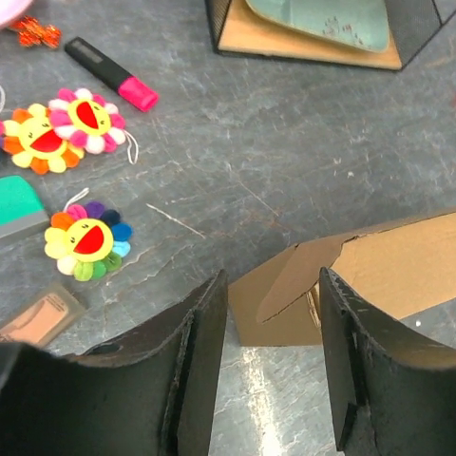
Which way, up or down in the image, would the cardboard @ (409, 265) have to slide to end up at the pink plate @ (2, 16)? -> up
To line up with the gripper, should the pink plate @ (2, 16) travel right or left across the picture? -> right
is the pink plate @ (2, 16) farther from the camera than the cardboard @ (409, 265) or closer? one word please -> farther
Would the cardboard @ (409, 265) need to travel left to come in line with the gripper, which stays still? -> yes
